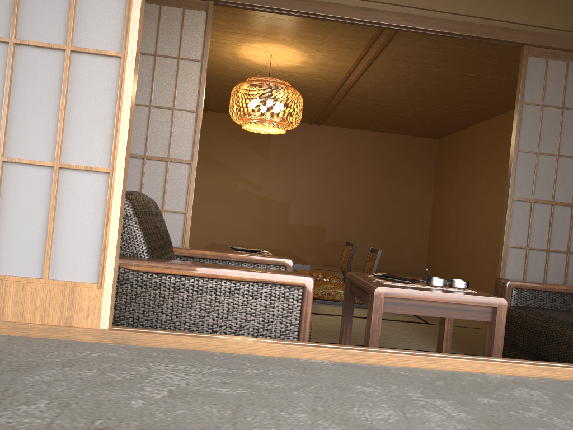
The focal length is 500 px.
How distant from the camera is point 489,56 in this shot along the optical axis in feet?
15.7

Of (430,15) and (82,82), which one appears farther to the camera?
(430,15)

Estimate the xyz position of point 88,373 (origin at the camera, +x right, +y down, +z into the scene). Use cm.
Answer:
(-39, 29, 98)

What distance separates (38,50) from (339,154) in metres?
6.47

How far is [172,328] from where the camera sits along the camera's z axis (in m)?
1.73

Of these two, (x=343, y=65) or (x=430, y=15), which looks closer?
(x=430, y=15)

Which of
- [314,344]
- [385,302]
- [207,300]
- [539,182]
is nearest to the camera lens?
[314,344]

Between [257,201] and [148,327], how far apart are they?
7158 millimetres

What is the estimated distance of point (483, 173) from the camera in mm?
7247

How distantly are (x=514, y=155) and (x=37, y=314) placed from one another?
2784 millimetres

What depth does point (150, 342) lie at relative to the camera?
1221mm

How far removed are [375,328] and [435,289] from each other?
1.02 feet

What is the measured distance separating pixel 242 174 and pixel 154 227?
268 inches

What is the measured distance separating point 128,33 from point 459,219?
24.3ft

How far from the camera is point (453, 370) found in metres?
1.29

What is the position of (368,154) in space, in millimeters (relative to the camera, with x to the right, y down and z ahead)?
(1485, -1269, 8985)

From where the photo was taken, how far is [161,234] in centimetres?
216

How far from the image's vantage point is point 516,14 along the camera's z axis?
3080 mm

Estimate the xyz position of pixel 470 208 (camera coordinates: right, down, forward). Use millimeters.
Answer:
(2797, -257, 7549)

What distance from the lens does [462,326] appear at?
4.10m

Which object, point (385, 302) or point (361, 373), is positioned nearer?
point (361, 373)

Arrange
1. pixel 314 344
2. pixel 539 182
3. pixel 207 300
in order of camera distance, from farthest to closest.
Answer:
pixel 539 182, pixel 207 300, pixel 314 344

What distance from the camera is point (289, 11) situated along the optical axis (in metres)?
2.90
